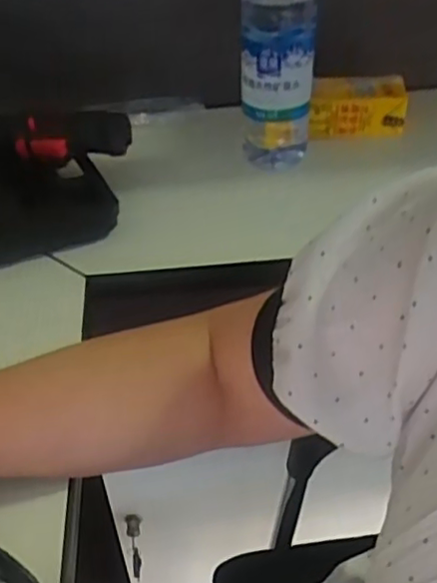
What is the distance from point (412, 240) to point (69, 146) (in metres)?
0.356

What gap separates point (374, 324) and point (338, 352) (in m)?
0.025

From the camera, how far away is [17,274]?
20.32 inches

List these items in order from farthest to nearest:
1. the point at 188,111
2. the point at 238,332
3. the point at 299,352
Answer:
the point at 188,111, the point at 238,332, the point at 299,352

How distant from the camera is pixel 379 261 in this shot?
0.326 m

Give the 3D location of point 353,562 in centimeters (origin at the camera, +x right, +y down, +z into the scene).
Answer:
(11.7, 23.4, 53.1)

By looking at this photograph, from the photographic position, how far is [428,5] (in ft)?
2.227

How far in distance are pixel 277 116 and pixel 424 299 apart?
37.1 centimetres

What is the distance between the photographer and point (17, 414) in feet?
1.073

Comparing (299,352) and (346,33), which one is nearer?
(299,352)

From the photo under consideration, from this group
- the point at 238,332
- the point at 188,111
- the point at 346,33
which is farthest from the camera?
the point at 188,111

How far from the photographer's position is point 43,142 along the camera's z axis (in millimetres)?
570

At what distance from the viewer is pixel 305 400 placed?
0.326m

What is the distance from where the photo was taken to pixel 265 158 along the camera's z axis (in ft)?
2.113

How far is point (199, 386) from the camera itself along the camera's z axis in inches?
14.90

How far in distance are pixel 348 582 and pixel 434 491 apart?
24.9 centimetres

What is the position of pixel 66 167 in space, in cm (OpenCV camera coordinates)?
(-15.0, -11.8, 65.2)

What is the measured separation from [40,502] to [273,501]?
0.515m

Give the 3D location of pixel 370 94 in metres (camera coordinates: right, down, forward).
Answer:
(0.148, -0.189, 0.681)

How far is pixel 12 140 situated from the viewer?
59.6cm

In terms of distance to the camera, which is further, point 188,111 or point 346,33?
point 188,111

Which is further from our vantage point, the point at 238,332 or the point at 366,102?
the point at 366,102

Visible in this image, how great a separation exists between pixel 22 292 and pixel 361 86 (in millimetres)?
402
